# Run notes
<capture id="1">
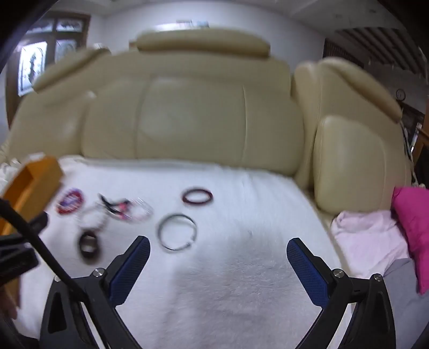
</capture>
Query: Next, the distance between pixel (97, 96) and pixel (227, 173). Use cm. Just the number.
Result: 53.4
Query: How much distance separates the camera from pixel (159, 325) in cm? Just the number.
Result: 13.4
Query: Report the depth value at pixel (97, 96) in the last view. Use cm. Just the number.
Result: 39.8
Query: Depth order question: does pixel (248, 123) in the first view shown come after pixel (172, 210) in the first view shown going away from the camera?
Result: yes
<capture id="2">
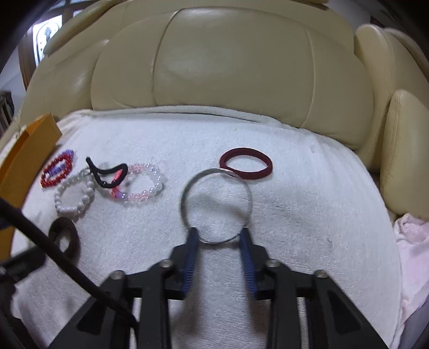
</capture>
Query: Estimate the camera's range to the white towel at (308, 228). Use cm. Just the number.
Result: 13.3
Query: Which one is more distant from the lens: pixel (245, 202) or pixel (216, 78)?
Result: pixel (216, 78)
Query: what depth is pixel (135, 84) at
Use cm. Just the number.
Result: 23.7
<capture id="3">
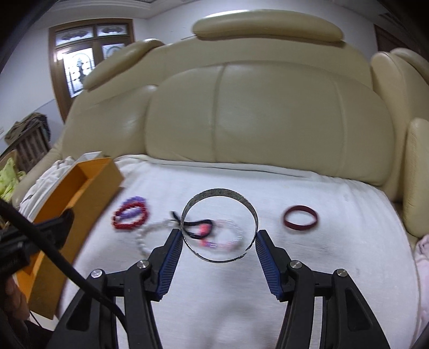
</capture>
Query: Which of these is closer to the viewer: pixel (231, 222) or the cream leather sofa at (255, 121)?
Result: pixel (231, 222)
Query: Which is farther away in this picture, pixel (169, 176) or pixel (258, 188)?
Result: pixel (169, 176)
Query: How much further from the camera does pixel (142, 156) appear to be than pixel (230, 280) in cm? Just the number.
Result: 27.0
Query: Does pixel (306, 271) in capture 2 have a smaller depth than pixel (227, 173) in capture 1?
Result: yes
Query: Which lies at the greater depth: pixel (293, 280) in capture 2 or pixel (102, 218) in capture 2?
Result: pixel (102, 218) in capture 2
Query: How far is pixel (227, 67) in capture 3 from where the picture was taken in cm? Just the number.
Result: 32.2
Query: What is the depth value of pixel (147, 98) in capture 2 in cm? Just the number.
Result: 24.9
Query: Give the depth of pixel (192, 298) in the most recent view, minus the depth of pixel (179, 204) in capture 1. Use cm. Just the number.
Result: -14.9
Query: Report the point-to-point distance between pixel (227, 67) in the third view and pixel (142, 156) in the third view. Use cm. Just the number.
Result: 33.4
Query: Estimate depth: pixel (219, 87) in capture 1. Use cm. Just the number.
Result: 39.5
